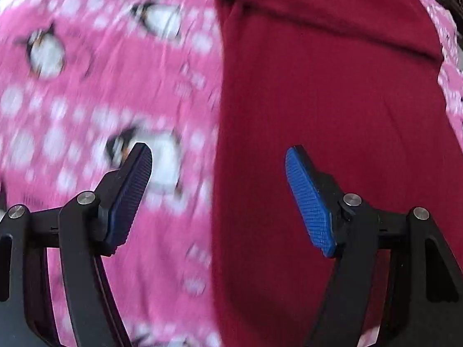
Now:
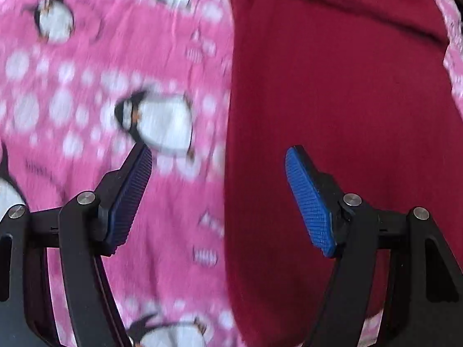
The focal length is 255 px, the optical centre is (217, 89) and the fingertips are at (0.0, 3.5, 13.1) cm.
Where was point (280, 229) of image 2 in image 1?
[265, 258]
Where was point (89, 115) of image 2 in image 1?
[81, 151]
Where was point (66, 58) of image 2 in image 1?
[58, 94]
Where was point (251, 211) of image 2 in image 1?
[237, 242]
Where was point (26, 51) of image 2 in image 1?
[19, 87]
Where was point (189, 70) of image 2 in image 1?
[178, 105]
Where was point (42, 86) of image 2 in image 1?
[36, 123]
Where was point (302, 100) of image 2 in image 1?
[291, 130]
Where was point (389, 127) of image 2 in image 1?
[380, 151]
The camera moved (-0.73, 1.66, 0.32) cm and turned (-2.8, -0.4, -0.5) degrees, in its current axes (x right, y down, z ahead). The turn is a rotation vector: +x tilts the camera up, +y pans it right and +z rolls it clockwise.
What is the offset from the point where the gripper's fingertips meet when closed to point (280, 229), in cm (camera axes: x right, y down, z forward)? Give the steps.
In image 1: (265, 258)
Lens distortion: noticeable, but triangulation still works here
Corrected for the turn = (265, 258) rotated by (2.8, 0.4, 0.5) degrees = (264, 241)
Disparity in x = 264 - 280 = -16 px
Pixels from centre = 264 - 217 = 47 px
Depth = (focal length × move right - pixels from centre × move ahead) / disparity = (255 × (-0.73) - 47 × 0.32) / (-16) = (-186.15 - 15.04) / (-16) = -201.19 / (-16) = 12.6 cm
Right of the camera ≈ 3.5 cm
Down from the camera ≈ 8.0 cm
Offset = (right, down, depth) - fingertips = (3.5, 8.0, 12.6) - (0.0, 3.5, 13.1) = (3.5, 4.5, -0.5) cm
Would the fingertips close on that exact spot? no
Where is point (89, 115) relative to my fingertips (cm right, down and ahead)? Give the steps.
In image 1: (81, 151)
Lens distortion: too large to triangulate
Depth by eye ≈ 14.3 cm
Right of the camera ≈ -7.9 cm
Down from the camera ≈ 1.6 cm
Offset = (right, down, depth) - fingertips = (-7.9, 1.6, 14.3) - (0.0, 3.5, 13.1) = (-7.9, -1.9, 1.2) cm
Would the fingertips close on that exact spot? no
